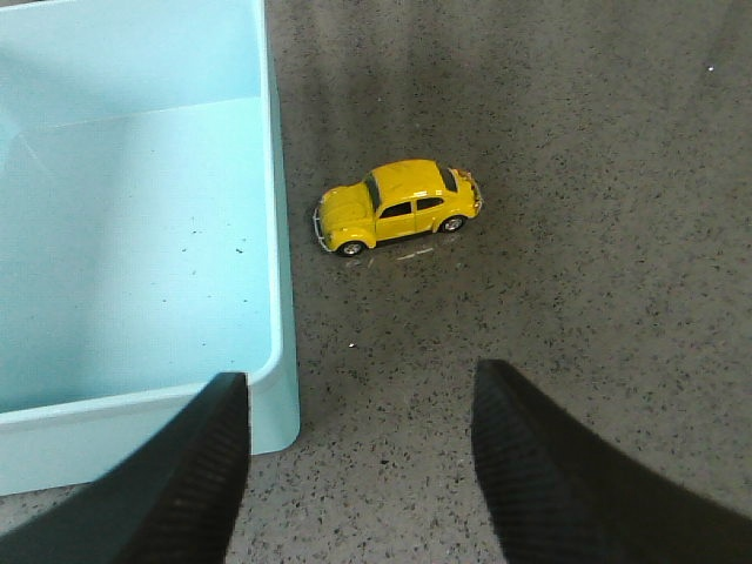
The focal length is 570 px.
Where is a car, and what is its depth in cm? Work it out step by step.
Pixel: (405, 199)
Edges: (387, 165), (403, 236)
Size in the image = √((403 - 387)² + (236 - 165)²) = 73 px
Physical size ≈ 4.7 cm
Distance from the camera = focal length × physical size / size in the image = 570 × 4.7 / 73 = 36.7 cm
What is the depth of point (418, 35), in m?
0.523
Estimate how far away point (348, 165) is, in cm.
43.4
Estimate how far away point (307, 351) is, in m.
0.342
